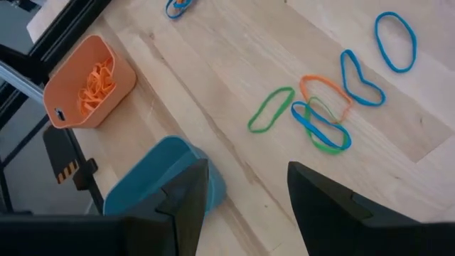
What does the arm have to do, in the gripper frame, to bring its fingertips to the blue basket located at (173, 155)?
8.7 cm left; 9.0 cm down; 19.0 cm forward.

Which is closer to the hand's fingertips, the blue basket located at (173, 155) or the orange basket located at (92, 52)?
The blue basket.

